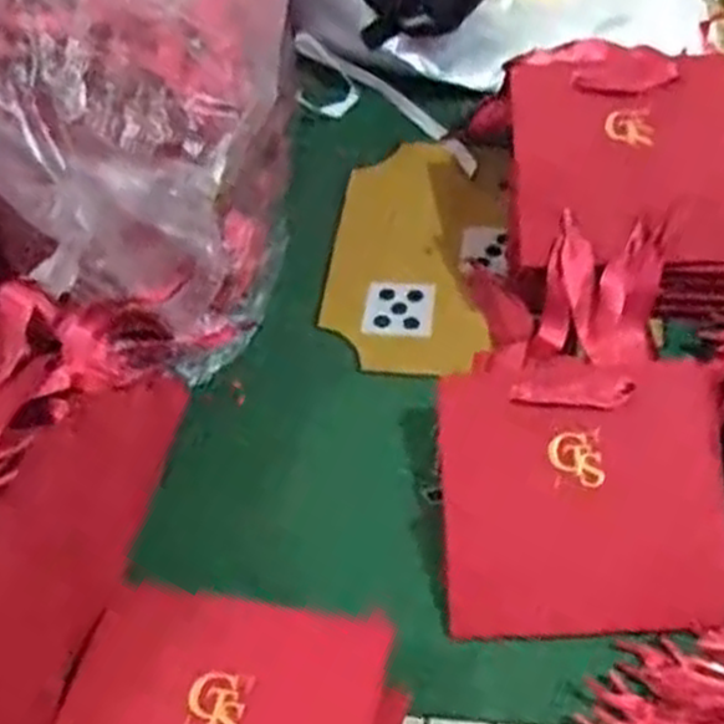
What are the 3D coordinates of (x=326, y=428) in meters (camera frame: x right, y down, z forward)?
(-0.021, 0.039, 0.556)

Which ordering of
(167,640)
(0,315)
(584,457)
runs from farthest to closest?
(0,315), (584,457), (167,640)

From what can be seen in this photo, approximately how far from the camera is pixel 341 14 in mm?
692

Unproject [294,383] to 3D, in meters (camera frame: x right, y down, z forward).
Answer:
(-0.041, 0.013, 0.571)

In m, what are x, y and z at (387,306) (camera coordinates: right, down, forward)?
(0.017, -0.035, 0.599)

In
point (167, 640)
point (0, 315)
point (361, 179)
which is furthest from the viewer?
point (361, 179)

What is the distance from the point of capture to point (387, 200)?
2.140 ft

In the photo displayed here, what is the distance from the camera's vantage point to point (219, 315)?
58.0cm

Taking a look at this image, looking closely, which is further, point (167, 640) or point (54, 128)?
point (54, 128)

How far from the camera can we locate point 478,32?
2.387 feet

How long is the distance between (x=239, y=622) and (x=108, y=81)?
0.900 feet

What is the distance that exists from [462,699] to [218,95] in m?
0.329

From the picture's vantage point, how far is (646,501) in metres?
0.474

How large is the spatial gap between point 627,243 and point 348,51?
0.937 ft

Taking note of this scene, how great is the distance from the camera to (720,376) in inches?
20.79

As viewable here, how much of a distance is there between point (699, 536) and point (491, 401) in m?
0.126

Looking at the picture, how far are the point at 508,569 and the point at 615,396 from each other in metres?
0.109

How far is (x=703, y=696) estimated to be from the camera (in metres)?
0.413

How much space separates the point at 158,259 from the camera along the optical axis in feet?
1.811

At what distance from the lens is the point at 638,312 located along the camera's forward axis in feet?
1.752

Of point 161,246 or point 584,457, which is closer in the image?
point 584,457

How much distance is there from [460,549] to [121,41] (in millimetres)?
310

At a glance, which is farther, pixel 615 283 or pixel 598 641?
pixel 615 283
